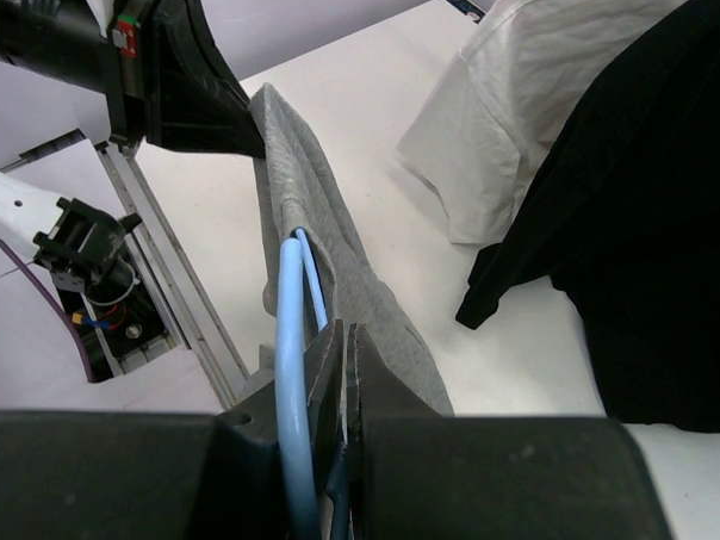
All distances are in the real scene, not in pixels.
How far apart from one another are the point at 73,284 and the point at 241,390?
0.729 ft

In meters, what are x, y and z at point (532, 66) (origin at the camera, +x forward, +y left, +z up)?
(0.461, -0.171, 0.202)

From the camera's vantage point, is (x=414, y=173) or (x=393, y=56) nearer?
(x=414, y=173)

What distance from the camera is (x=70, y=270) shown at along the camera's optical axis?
0.499m

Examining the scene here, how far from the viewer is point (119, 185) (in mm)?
724

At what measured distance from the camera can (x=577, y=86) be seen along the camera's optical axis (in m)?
0.491

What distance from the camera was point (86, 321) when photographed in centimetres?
58.2

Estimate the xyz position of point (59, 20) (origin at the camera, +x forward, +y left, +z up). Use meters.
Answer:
(0.253, 0.161, 0.134)

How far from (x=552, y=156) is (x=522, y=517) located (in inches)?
17.74

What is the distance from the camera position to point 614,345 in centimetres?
53.0

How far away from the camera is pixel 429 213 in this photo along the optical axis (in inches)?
26.31

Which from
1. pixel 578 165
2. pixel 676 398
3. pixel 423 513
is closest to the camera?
pixel 423 513

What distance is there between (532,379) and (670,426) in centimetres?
15.5

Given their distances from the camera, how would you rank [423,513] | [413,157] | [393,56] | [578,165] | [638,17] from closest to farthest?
[423,513] < [578,165] < [638,17] < [413,157] < [393,56]

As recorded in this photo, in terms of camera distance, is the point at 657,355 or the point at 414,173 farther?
the point at 414,173

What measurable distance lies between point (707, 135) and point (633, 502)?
0.429 m

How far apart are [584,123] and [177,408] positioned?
504 mm

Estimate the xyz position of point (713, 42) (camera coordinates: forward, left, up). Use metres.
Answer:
(0.290, -0.221, 0.143)

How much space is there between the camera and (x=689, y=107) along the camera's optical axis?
1.060ft

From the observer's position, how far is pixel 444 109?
528 millimetres

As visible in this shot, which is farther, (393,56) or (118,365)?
(393,56)

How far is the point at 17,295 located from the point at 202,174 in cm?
30.0

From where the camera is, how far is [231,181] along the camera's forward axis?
71.4 cm
